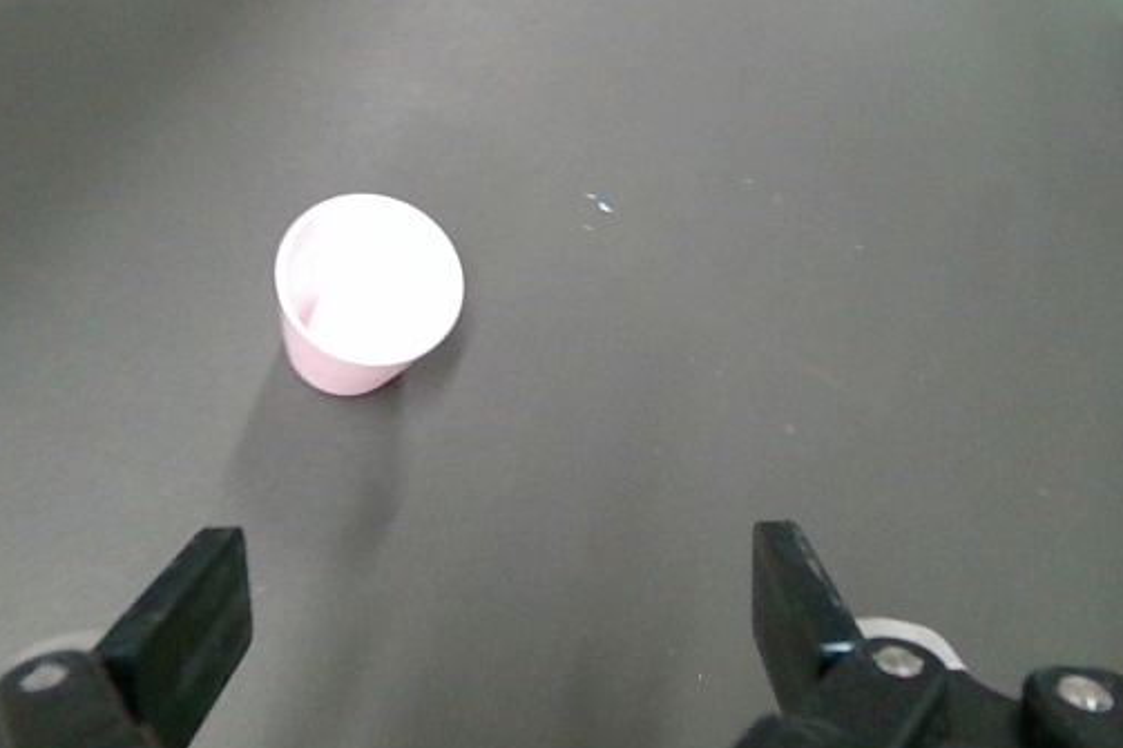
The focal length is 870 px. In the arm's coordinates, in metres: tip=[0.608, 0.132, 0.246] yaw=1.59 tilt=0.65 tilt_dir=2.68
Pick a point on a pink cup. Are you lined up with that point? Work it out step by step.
Pink cup: at (365, 269)
Where the gripper would land if it went straight down: (350, 650)
Error right in the image ≈ -0.013 m
Error up in the image ≈ 0.163 m
Image right, in the arm's axes = (cos(yaw), sin(yaw)) = (cos(1.59), sin(1.59)) = (-0.019, 1.000)
Image up, in the arm's axes = (-sin(yaw), cos(yaw)) = (-1.000, -0.019)
Move = error right · image right + error up · image up = -0.013 · (-0.019, 1.000) + 0.163 · (-1.000, -0.019) = (-0.163, -0.016) m
Target = tip + move = (0.608, 0.132) + (-0.163, -0.016) = (0.445, 0.116) m
Distance to move = √((-0.163)² + (-0.016)²) = 0.164 m
Lined up (within 0.02 m)? 0.164 ≥ 0.02, so no
